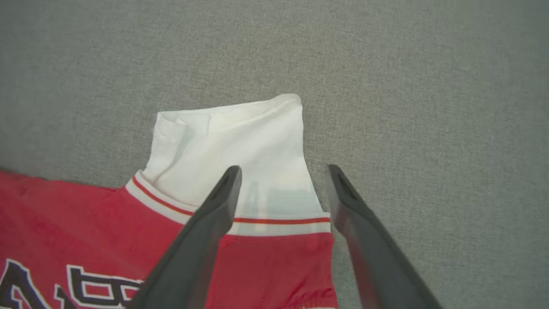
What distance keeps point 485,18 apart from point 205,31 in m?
0.309

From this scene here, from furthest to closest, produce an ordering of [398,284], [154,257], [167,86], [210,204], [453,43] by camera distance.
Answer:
[453,43]
[167,86]
[154,257]
[210,204]
[398,284]

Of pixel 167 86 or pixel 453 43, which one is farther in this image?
pixel 453 43

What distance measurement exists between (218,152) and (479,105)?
249 millimetres

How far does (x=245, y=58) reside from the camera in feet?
0.640

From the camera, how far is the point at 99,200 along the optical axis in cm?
16.8

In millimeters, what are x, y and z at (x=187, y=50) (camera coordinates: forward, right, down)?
(195, -81, -95)

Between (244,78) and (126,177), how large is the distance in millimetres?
131

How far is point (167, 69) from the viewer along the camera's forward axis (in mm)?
191

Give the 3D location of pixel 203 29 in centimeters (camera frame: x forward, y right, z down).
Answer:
(20.1, -6.8, -11.9)

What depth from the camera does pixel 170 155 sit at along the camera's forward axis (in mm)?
164

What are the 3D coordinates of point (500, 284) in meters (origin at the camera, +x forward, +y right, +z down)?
(0.171, 0.197, 0.115)

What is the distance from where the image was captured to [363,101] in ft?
0.626

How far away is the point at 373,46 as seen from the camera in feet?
0.670

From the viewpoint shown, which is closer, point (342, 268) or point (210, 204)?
point (210, 204)

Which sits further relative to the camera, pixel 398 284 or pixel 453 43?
pixel 453 43

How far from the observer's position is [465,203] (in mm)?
180

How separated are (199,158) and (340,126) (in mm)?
122

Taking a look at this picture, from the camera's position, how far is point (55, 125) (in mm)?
180

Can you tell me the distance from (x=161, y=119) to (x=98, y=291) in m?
0.145

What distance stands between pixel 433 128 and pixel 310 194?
0.129 metres

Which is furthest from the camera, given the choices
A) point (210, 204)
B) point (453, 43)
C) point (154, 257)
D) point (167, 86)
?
point (453, 43)

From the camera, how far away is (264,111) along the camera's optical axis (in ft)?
0.582
